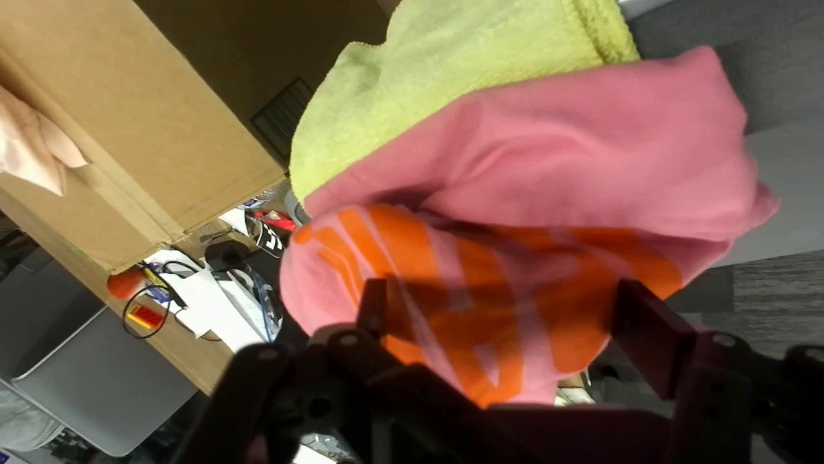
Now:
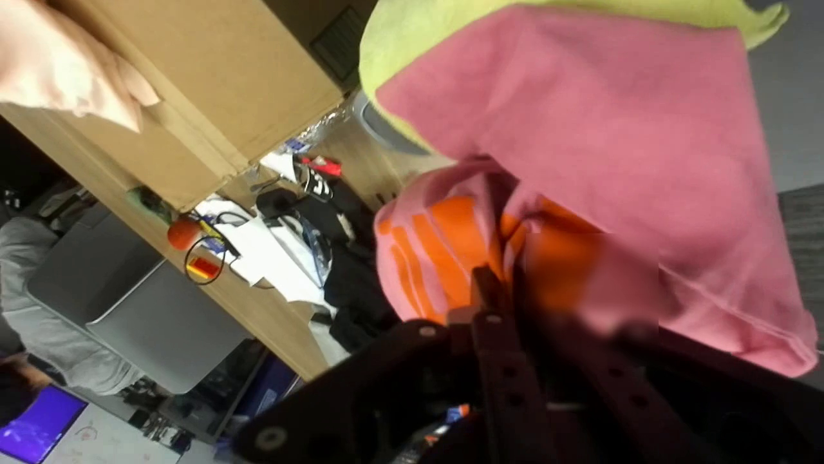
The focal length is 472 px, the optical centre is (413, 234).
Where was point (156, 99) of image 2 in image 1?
[82, 162]
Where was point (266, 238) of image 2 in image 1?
[214, 290]
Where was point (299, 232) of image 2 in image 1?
[248, 286]
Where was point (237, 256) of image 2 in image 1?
[182, 307]
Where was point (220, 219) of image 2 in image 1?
[166, 268]
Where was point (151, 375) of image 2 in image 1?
[83, 434]
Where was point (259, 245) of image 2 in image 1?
[207, 297]
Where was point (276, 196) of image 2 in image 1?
[226, 248]
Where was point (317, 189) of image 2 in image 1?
[269, 244]
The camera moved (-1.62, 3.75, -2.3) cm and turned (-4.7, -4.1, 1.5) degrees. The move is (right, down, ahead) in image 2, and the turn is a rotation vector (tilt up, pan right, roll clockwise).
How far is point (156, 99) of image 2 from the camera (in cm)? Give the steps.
Match in image 1: (82, 162)
Lens distortion: small
Without the rotation = (82, 162) rotated by (4.7, 4.1, -1.5) degrees = (123, 134)
Shift in y = 134 - 99 = 35 px
Pixels from centre = 134 - 234 = -100 px
Depth = (focal length · move down - pixels from centre · move ahead) / shift = (472 · 3.75 - (-100) · (-2.3)) / 35 = (1770 - 230) / 35 = 1540 / 35 = 44.0 cm
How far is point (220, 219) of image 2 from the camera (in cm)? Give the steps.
Match in image 1: (166, 268)
Lens distortion: small
Without the rotation = (166, 268) rotated by (4.7, 4.1, -1.5) degrees = (209, 235)
Shift in y = 235 - 219 = 16 px
Pixels from centre = 235 - 234 = 1 px
Depth = (focal length · move down - pixels from centre · move ahead) / shift = (472 · 3.75 - 1 · (-2.3)) / 16 = (1770 - (-2.3)) / 16 = 1772.3 / 16 = 110.8 cm
